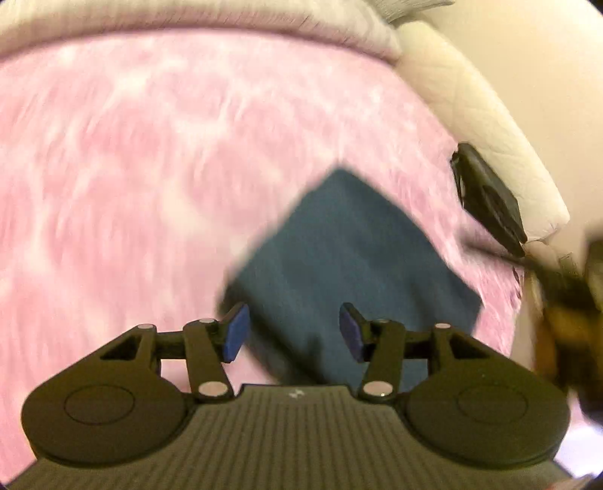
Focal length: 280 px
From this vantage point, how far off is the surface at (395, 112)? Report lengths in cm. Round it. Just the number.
68
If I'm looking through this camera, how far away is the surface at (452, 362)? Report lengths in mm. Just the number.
67
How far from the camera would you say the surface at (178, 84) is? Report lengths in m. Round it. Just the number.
0.35
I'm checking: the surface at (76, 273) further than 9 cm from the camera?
Yep
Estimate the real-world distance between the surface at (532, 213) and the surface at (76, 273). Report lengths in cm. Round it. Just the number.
121
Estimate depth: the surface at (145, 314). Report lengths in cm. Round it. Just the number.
22
